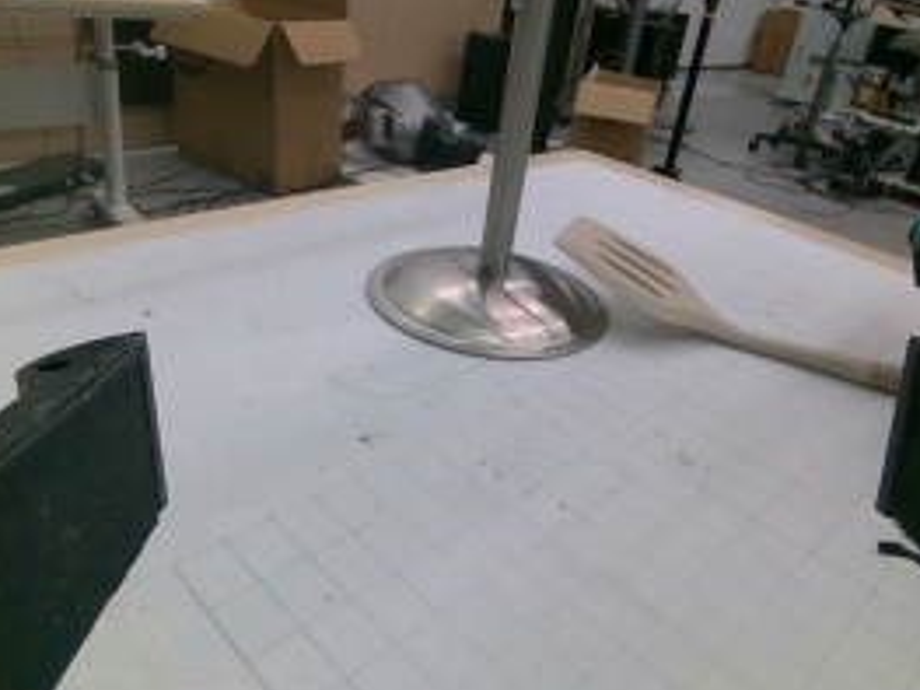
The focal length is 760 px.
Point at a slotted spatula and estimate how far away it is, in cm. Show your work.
Position in the image: (638, 274)
Endpoints: (559, 237), (881, 391)
Size in pixels = sqrt((881 - 559)^2 + (391 - 237)^2) = 357 px
True size: about 20.5 cm
Depth = focal length * true size / size in pixels = 760 * 20.5 / 357 = 43.6 cm
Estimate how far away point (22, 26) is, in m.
1.883
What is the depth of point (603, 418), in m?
0.373
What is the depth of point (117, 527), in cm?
7.7
